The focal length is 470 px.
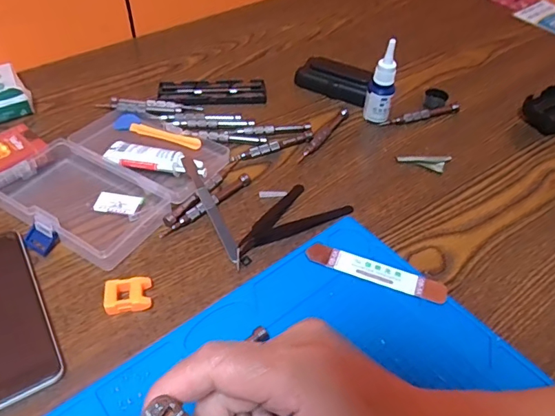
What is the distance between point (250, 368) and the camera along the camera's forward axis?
0.19 metres

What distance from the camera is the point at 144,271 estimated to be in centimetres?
38.7

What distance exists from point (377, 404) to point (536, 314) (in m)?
0.25

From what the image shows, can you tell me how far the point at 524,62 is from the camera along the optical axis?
0.64 meters

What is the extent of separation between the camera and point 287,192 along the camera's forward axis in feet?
1.49

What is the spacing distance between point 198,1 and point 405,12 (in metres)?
0.68

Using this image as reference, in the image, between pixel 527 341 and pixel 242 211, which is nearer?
pixel 527 341

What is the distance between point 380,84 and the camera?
511 millimetres

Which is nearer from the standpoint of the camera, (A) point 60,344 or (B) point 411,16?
(A) point 60,344

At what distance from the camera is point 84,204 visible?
43.5cm

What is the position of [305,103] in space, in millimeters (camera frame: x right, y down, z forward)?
(34, -127, 566)

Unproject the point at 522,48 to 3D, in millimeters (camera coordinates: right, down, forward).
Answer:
(356, -231, 676)

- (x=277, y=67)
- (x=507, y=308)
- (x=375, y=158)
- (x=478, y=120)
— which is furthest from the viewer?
(x=277, y=67)

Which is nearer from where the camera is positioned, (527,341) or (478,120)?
(527,341)

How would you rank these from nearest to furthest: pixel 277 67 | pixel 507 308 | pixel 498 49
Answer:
pixel 507 308, pixel 277 67, pixel 498 49

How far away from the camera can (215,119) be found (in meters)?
0.52

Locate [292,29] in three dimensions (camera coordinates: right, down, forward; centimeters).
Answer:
(2.3, -26.7, 70.0)

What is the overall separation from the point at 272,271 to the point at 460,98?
1.177 feet

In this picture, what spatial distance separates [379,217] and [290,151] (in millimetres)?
122

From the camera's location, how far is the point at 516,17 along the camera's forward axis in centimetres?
75.4

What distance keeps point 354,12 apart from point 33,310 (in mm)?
638

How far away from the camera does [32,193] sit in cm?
44.7

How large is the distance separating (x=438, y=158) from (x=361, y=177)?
0.287ft
